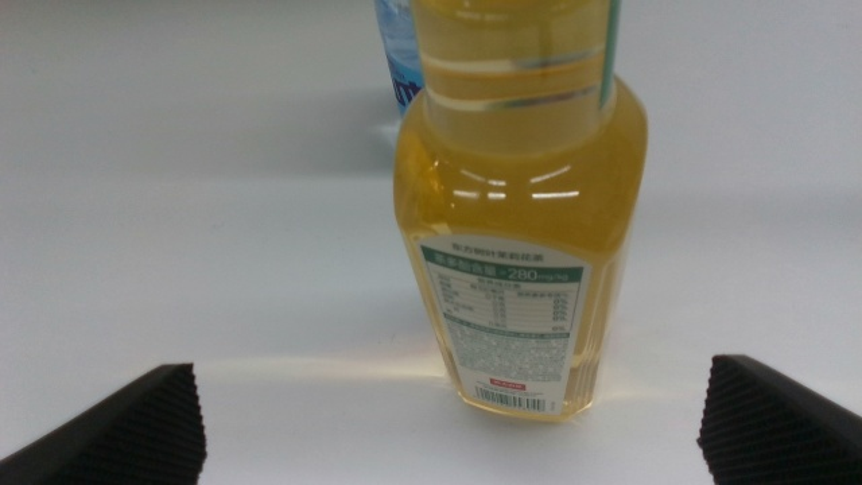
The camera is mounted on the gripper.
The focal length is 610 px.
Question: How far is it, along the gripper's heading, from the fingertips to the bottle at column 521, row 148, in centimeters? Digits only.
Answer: 3.4

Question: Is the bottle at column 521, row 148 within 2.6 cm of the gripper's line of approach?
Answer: No.

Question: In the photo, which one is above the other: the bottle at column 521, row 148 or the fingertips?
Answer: The bottle at column 521, row 148.

